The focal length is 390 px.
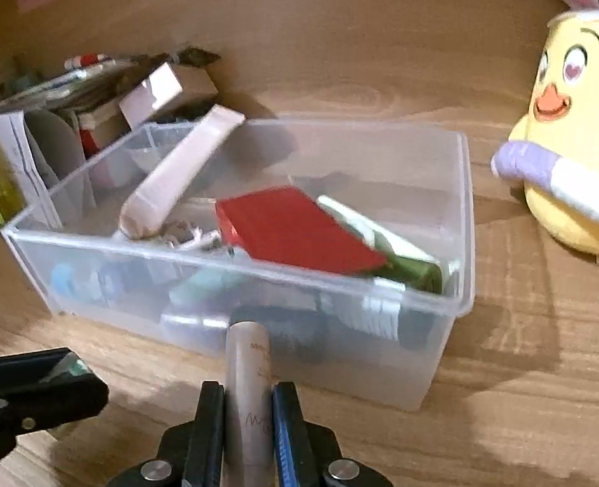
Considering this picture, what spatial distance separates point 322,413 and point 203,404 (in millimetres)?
86

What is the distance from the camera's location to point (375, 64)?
0.34 metres

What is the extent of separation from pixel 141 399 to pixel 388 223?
206 millimetres

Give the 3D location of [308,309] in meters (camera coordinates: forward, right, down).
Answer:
(0.146, 0.004, 0.025)

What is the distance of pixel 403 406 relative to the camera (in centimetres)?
16.5

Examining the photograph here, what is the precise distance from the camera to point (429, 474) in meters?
0.14

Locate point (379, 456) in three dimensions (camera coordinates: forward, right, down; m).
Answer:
(0.148, 0.037, 0.089)

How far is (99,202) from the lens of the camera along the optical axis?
26.9cm

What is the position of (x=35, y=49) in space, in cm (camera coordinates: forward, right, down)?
(40.1, -34.3, -28.6)

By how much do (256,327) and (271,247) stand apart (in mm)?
63

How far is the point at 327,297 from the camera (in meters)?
0.14

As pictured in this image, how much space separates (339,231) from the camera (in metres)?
0.20

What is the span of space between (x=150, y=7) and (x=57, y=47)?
0.16 m

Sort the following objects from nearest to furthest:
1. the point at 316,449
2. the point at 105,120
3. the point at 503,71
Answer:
1. the point at 316,449
2. the point at 503,71
3. the point at 105,120

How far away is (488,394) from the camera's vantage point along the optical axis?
16.6cm

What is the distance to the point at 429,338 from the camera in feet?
0.44

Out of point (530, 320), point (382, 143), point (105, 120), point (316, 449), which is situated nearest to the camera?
point (316, 449)

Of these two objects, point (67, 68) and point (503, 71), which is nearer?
point (503, 71)

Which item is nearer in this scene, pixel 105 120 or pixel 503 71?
pixel 503 71

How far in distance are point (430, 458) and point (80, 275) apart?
0.668 feet

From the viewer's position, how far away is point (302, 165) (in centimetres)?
28.8

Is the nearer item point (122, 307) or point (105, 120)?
point (122, 307)

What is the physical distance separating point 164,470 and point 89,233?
9.31 inches
